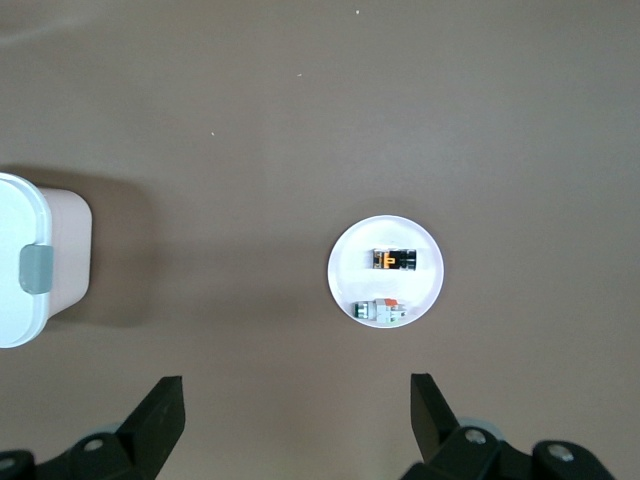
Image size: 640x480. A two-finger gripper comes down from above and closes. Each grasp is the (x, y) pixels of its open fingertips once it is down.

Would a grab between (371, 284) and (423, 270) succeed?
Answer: No

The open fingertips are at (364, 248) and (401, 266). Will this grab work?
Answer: No

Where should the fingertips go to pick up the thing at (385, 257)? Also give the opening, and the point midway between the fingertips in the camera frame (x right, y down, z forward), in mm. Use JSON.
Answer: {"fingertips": [[392, 271], [393, 243]], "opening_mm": 47, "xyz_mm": [114, 26, 625]}

